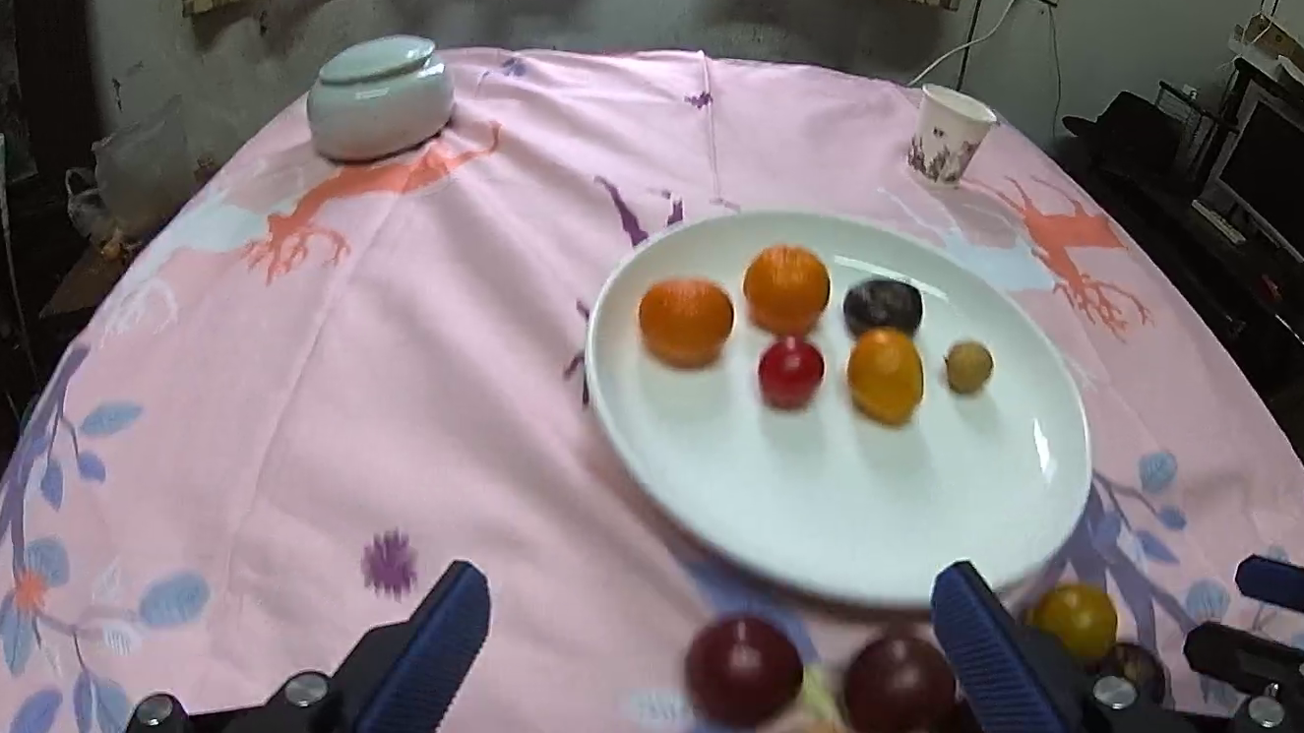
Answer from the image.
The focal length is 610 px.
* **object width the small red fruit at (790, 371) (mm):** 30
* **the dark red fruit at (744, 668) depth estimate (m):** 0.176
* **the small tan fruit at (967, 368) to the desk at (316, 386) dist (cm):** 33.6
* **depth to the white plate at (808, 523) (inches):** 9.7
